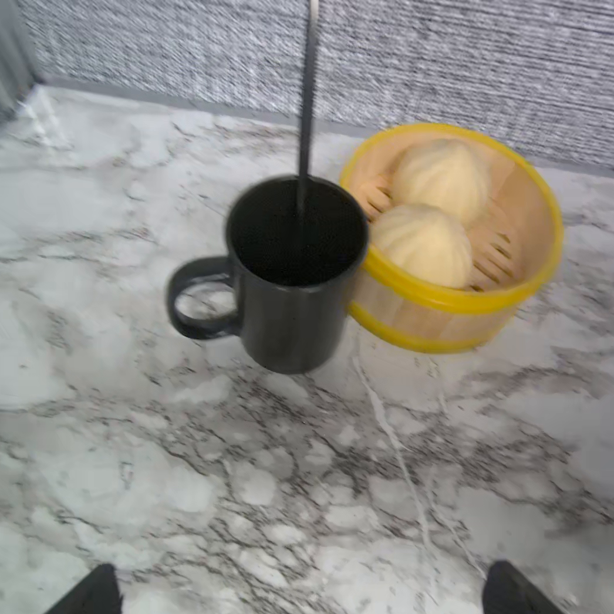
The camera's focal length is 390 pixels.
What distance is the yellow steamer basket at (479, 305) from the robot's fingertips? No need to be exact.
21 centimetres.

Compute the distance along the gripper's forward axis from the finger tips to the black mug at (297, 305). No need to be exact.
14 centimetres.

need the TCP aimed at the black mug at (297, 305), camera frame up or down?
Up.

